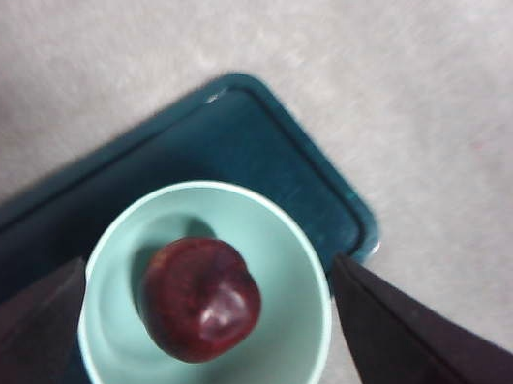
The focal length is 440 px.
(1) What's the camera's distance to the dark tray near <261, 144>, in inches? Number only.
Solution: 12.3
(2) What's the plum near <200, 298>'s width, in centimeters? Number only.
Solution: 5.8
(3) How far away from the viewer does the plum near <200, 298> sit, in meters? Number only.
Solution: 0.211
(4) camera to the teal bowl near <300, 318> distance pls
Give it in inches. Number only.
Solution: 9.1
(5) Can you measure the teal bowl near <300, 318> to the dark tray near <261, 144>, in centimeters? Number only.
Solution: 12.4
